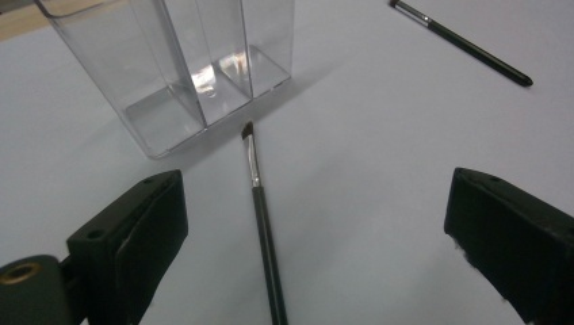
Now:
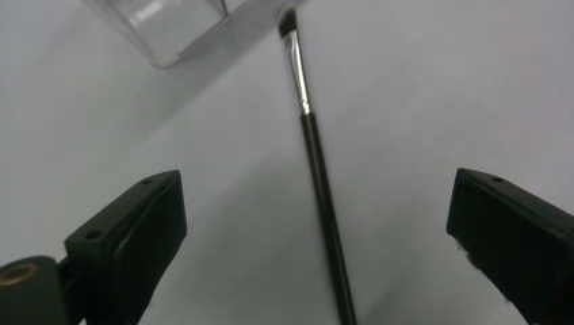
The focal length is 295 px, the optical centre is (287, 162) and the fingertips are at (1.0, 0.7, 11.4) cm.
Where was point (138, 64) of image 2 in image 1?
[139, 156]
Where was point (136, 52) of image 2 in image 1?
[139, 149]
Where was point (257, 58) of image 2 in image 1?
[224, 153]
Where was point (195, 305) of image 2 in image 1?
out of view
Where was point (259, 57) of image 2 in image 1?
[225, 152]
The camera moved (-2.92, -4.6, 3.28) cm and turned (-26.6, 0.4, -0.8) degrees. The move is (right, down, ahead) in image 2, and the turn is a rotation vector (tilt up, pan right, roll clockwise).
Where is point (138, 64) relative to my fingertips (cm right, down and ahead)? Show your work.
Same point in image 1: (139, 156)
Lens distortion: small
Corrected for the turn = (139, 156) rotated by (26.6, -0.4, 0.8) degrees = (118, 4)
Disparity in y = 4 - 64 = -60 px
Pixels from centre = 4 - 162 = -158 px
Depth = (focal length × move down - pixels from centre × move ahead) / disparity = (295 × (-4.6) - (-158) × 3.28) / (-60) = (-1357 - (-518.24)) / (-60) = -838.76 / (-60) = 14.0 cm
Right of the camera = (x - centre x) × depth / focal length = (138 - 287) × 14.0 / 295 = -7.1 cm
Down from the camera = (y - centre y) × depth / focal length = (64 - 162) × 14.0 / 295 = -4.7 cm
Offset = (right, down, depth) - fingertips = (-7.1, -4.7, 14.0) - (1.0, 0.7, 11.4) = (-8.1, -5.4, 2.6) cm
Between the fingers? no
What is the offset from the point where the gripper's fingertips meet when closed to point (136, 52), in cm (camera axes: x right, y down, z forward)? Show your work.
Same point in image 1: (139, 149)
Lens distortion: small
Corrected for the turn = (139, 149) rotated by (26.6, -0.4, 0.8) degrees = (116, -5)
Disparity in y = -5 - 52 = -57 px
Pixels from centre = -5 - 162 = -167 px
Depth = (focal length × move down - pixels from centre × move ahead) / disparity = (295 × (-4.6) - (-167) × 3.28) / (-57) = (-1357 - (-547.76)) / (-57) = -809.24 / (-57) = 14.2 cm
Right of the camera ≈ -7.4 cm
Down from the camera ≈ -5.4 cm
Offset = (right, down, depth) - fingertips = (-7.4, -5.4, 14.2) - (1.0, 0.7, 11.4) = (-8.4, -6.1, 2.8) cm
Between the fingers? no
